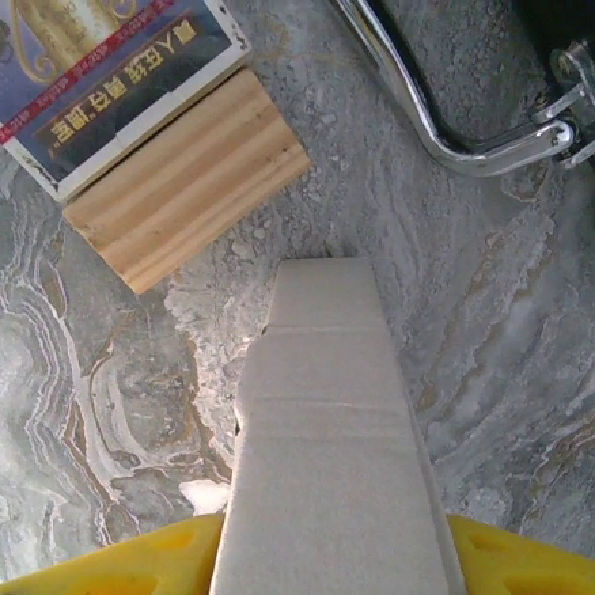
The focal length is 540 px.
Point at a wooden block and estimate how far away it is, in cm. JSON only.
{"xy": [228, 152], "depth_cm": 13.5}
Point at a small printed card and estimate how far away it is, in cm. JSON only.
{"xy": [72, 80], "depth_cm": 11.8}
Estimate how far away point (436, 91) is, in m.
0.153
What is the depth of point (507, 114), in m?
0.160
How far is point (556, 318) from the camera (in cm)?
19.6
